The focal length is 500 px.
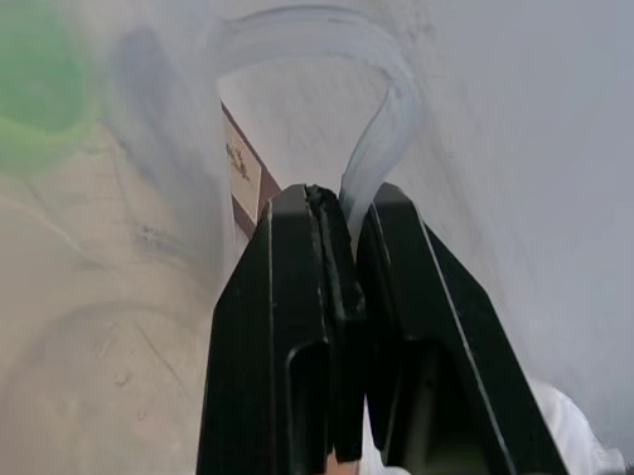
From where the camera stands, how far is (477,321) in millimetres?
63

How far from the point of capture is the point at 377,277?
0.066 meters

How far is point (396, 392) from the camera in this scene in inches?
2.53

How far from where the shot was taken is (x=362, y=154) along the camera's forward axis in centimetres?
8.0

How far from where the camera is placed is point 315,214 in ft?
0.244

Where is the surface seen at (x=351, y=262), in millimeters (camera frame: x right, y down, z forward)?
(5, 3, 68)

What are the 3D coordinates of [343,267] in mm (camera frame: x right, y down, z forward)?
(3, 4, 67)

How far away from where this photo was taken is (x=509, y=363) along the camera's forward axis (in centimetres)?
6.2

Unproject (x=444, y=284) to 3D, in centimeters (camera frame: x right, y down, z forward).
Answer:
(1.6, 0.6, 6.5)

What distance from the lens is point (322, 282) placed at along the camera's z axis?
2.51 inches

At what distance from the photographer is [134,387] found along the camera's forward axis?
221 mm

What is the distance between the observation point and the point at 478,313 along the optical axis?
64 mm
